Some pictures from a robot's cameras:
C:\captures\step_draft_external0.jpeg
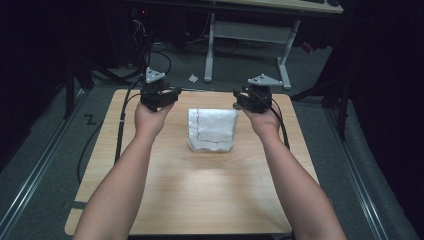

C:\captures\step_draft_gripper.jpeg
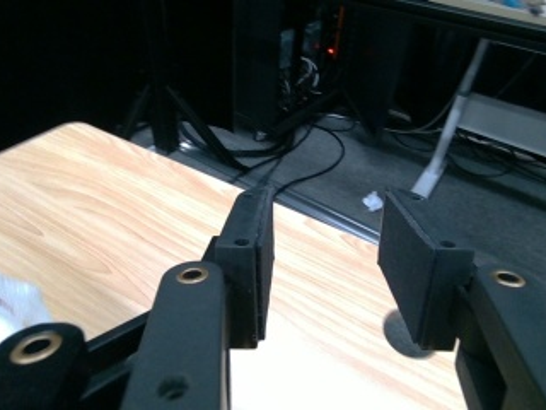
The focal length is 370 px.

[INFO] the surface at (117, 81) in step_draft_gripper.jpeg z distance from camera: 134 cm.
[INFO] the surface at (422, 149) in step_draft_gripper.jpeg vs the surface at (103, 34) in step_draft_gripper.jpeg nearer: The surface at (103, 34) in step_draft_gripper.jpeg.
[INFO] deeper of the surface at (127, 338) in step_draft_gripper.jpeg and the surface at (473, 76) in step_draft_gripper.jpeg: The surface at (473, 76) in step_draft_gripper.jpeg.
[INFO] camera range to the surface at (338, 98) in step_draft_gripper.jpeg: 196 cm.
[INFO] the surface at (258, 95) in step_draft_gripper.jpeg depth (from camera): 154 cm.
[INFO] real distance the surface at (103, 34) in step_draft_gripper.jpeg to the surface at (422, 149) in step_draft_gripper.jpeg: 139 cm.
